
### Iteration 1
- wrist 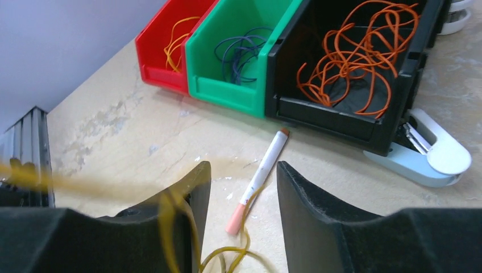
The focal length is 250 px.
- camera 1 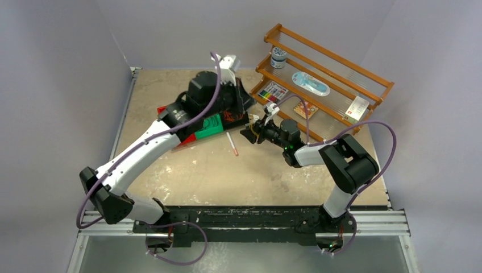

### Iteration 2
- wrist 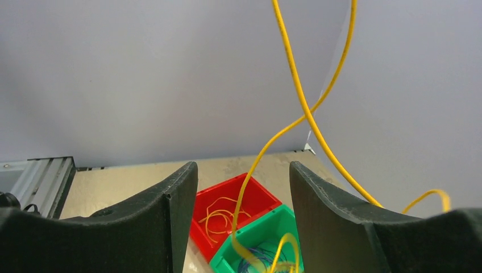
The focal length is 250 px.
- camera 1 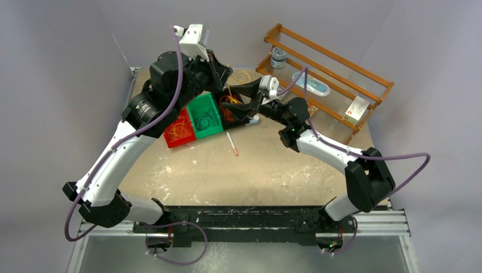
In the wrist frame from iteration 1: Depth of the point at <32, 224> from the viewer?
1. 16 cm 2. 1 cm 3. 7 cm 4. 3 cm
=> 4
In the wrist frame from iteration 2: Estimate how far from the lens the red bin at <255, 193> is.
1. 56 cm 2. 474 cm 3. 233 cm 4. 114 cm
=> 1
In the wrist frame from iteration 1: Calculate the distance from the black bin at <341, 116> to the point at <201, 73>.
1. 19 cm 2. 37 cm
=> 1
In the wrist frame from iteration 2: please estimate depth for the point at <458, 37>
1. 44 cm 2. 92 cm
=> 1
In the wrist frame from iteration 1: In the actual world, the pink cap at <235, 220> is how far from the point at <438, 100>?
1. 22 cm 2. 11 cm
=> 1
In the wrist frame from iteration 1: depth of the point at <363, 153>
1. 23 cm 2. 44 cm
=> 1
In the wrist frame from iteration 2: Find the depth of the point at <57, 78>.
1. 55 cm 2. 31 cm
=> 1
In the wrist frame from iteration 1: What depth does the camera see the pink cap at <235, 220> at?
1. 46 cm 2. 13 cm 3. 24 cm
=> 3
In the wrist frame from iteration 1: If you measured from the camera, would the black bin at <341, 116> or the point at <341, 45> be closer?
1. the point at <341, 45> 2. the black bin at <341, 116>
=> 2
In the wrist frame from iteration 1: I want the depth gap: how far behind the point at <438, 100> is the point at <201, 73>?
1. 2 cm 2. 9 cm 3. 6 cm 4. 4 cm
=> 2
